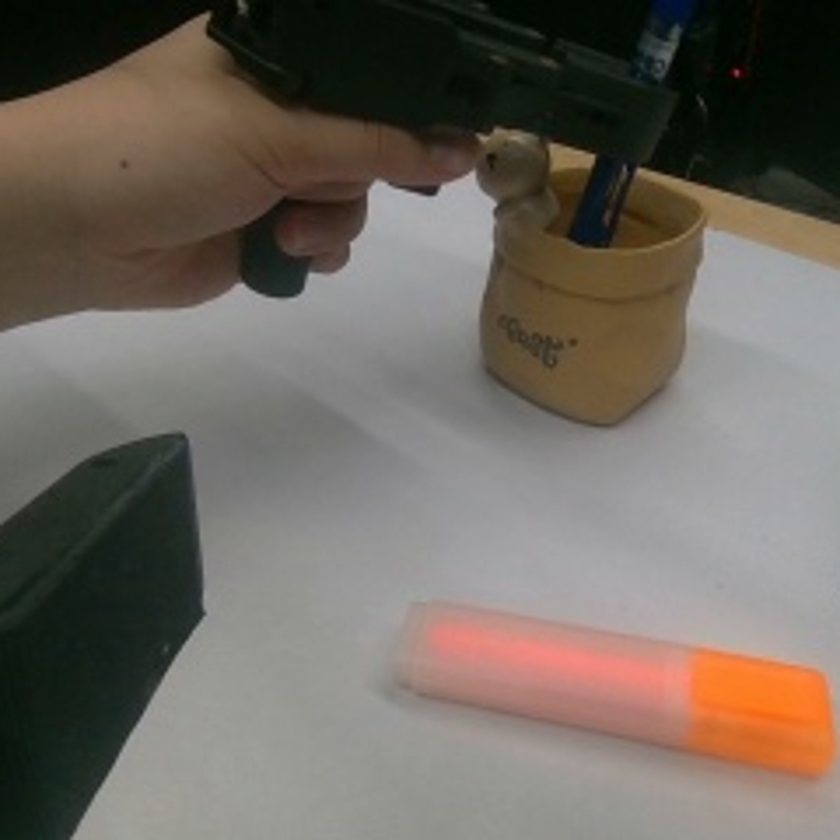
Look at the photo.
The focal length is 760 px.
<question>From the middle of the image, which direction, left or right, should a sideways sweep go so that it meets the holder at x=589, y=313 on its way to the border? Return JSON.</question>
<answer>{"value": "right"}</answer>
<question>Panning which way, left or right, would bring the holder at x=589, y=313 through the centre of the view before it exits? Return JSON.</question>
<answer>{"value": "right"}</answer>
